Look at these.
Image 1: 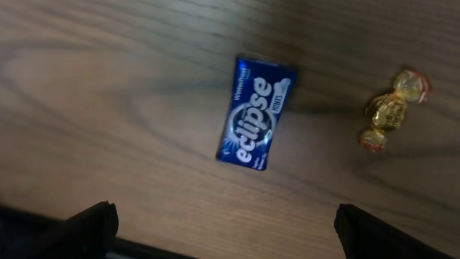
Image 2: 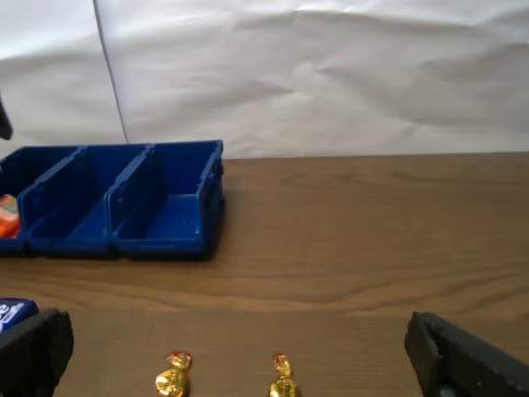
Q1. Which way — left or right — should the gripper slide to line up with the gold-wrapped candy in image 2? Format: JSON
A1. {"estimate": "left"}

